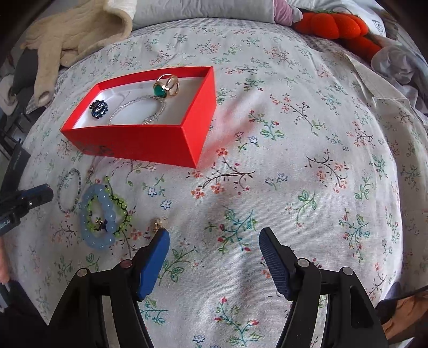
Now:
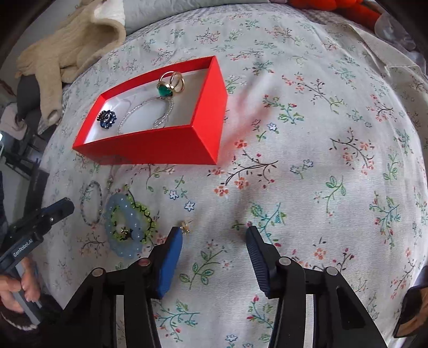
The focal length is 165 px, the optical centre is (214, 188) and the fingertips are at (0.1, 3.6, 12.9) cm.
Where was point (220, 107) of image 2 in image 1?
[208, 115]
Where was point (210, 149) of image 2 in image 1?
[193, 152]
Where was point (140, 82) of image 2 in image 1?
[137, 79]
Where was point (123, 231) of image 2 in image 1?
[98, 221]
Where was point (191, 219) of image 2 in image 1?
[166, 217]
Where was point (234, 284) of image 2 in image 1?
[203, 283]
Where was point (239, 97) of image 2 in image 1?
[227, 108]
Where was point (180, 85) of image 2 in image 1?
[175, 89]
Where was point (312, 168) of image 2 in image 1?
[286, 182]
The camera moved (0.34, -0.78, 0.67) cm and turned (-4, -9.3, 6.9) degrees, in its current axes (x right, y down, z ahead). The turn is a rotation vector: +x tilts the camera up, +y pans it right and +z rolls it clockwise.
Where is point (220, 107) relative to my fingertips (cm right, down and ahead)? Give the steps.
Match in image 1: (208, 115)
Lens distortion: small
Without the rotation = (208, 115) rotated by (4, 9.3, -6.9) degrees = (225, 100)
Disparity in y = 100 - 107 = -7 px, too small to triangulate
Depth ~ 14.5 cm
Right of the camera ~ 0.5 cm
Down from the camera ~ -7.7 cm
From the fingertips = (right, down, depth) - fingertips = (0.5, -7.7, 14.5) - (0.1, 3.6, 12.9) = (0.4, -11.3, 1.6) cm
Would the fingertips close on that exact spot? no
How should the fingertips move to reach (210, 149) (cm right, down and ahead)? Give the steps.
Match in image 1: (193, 152)
Lens distortion: small
Without the rotation = (193, 152) rotated by (4, 9.3, -6.9) degrees = (215, 141)
Disparity in y = 141 - 149 = -8 px, too small to triangulate
Depth ~ 12.7 cm
Right of the camera = (x - centre x) * depth / focal length = (210 - 214) * 12.7 / 165 = -0.3 cm
Down from the camera = (y - centre y) * depth / focal length = (149 - 188) * 12.7 / 165 = -3.0 cm
From the fingertips = (right, down, depth) - fingertips = (-0.3, -3.0, 12.7) - (0.1, 3.6, 12.9) = (-0.4, -6.6, -0.2) cm
Would the fingertips close on that exact spot? no
